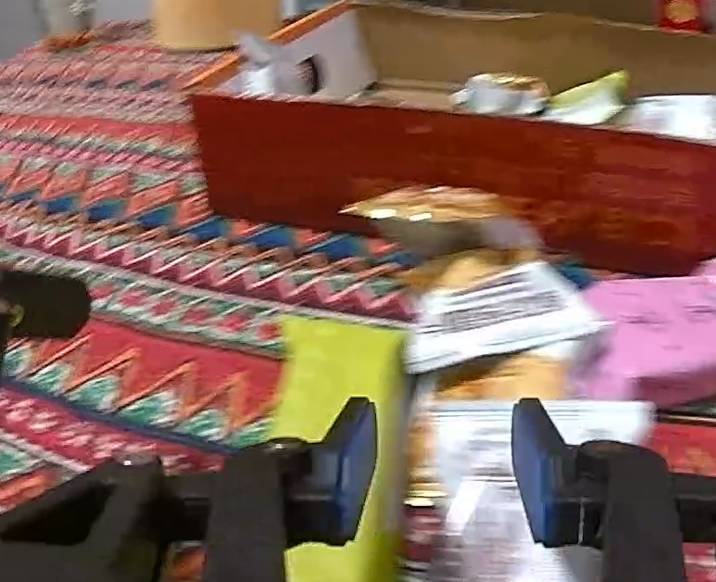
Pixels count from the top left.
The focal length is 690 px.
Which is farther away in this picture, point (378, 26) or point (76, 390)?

point (378, 26)

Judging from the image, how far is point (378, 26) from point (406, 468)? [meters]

0.39

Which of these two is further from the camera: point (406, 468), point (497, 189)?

point (497, 189)

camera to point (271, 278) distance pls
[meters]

0.31

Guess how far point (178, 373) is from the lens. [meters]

0.26

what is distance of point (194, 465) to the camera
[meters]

0.22

